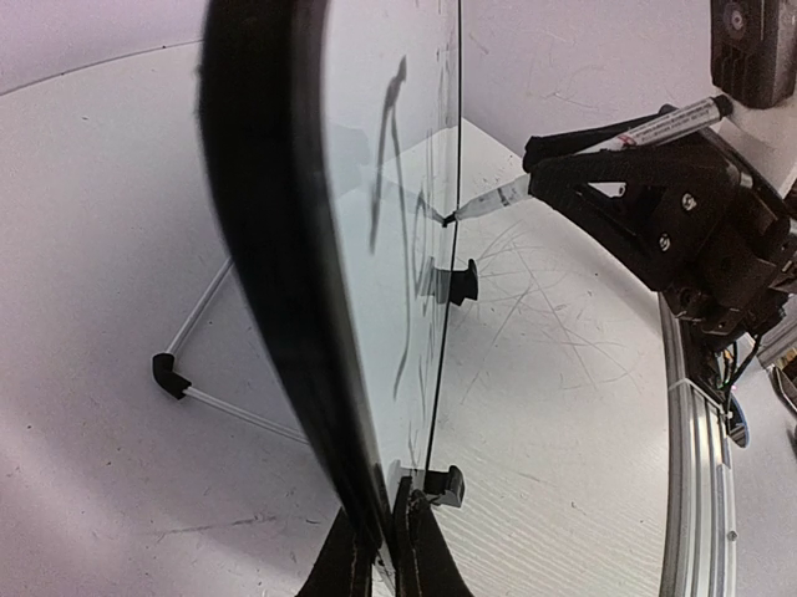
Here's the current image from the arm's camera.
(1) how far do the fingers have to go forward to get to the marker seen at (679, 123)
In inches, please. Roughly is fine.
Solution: 3 inches
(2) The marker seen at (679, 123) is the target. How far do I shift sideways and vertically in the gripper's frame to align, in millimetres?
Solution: right: 113 millimetres, up: 90 millimetres
